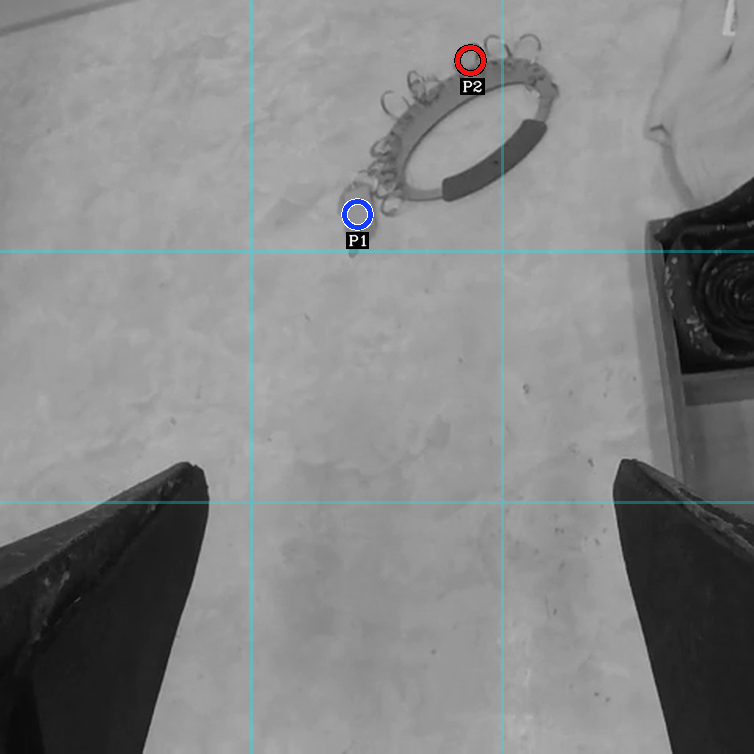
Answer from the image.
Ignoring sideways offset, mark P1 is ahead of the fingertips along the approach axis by 0.306 m.
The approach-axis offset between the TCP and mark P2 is 0.411 m.
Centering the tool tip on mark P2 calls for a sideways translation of 0.035 m to the right.
